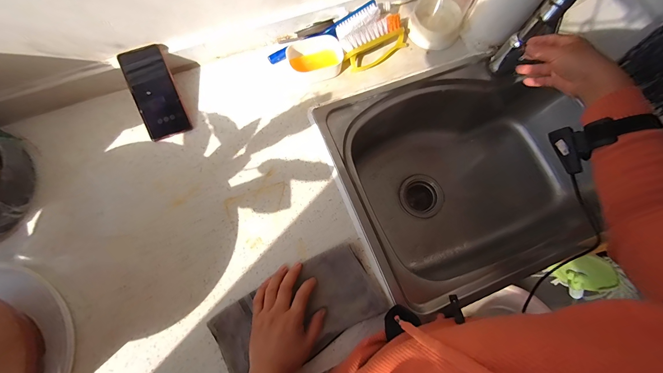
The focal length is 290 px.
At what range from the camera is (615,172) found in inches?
14.65

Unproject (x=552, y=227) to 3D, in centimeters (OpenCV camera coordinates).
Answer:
(48.9, 9.0, 65.1)

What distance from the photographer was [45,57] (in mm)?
482

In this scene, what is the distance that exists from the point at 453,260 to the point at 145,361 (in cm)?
60.7

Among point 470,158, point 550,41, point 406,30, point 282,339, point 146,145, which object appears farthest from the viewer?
point 470,158

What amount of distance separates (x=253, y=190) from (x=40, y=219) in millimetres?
351

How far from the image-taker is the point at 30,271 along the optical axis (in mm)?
453

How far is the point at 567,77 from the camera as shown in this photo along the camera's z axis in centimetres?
42.9

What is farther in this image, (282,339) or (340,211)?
(340,211)

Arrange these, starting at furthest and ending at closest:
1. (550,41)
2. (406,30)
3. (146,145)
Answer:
(406,30), (146,145), (550,41)

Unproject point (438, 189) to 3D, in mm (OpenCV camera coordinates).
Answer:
(263, 8, 725)

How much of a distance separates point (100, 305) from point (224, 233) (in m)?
0.208

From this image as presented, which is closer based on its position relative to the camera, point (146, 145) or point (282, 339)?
point (282, 339)

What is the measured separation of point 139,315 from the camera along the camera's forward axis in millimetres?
456

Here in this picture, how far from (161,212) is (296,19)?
1.461 feet

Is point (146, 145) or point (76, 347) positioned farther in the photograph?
point (146, 145)

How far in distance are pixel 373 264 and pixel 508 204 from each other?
43.4cm

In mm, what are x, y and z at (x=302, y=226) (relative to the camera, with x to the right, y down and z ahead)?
(-51, 68, 507)

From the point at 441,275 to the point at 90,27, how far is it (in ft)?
2.634

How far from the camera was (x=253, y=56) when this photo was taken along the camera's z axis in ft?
1.964

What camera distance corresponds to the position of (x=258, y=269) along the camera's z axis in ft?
1.581

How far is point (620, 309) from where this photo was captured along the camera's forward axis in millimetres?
211

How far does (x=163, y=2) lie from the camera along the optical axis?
0.478m
